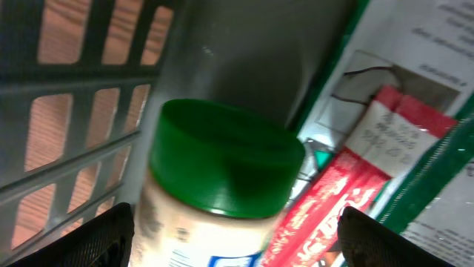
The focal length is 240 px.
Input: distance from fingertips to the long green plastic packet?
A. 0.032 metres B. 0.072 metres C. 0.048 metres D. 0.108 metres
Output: D
